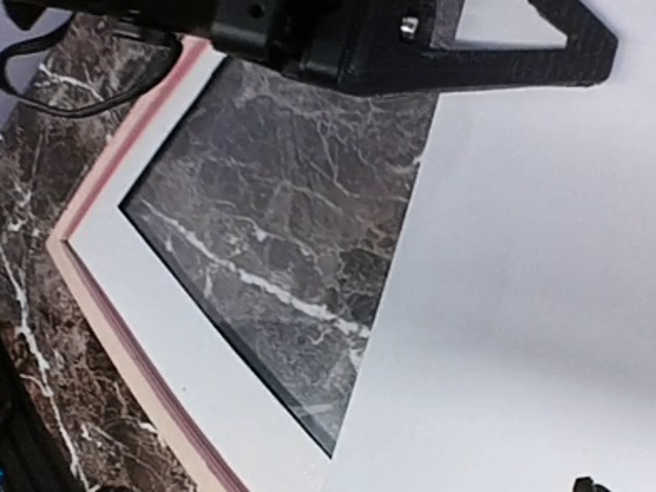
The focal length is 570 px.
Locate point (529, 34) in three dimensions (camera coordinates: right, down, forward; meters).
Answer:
(0.058, -0.061, 0.151)

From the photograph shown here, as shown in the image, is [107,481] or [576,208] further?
[107,481]

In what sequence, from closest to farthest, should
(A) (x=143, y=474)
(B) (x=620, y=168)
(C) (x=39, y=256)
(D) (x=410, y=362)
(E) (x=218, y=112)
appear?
(B) (x=620, y=168) < (D) (x=410, y=362) < (A) (x=143, y=474) < (E) (x=218, y=112) < (C) (x=39, y=256)

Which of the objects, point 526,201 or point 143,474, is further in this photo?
point 143,474

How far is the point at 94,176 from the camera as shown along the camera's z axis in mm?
387

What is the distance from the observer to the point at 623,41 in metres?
0.157

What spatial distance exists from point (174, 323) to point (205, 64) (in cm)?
17.3

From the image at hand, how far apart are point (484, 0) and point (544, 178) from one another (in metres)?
0.057

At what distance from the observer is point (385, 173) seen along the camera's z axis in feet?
0.960

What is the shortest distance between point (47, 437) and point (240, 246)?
0.701 feet

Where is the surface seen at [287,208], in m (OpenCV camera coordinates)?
(-0.023, -0.021, 0.316)

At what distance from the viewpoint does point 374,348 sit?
185 millimetres

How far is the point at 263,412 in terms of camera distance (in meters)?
0.282

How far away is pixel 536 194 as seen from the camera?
164 mm

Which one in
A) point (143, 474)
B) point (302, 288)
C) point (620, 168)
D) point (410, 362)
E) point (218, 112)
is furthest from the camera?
point (218, 112)

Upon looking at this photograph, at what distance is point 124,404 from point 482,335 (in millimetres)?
256

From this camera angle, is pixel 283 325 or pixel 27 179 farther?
pixel 27 179

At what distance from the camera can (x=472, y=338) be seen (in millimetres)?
170

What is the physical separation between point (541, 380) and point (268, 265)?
0.600ft

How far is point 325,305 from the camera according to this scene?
290mm

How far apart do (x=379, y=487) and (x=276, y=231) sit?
0.168 metres

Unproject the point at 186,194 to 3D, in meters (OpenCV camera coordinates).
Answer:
(-0.090, -0.032, 0.357)

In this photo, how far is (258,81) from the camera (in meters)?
0.352
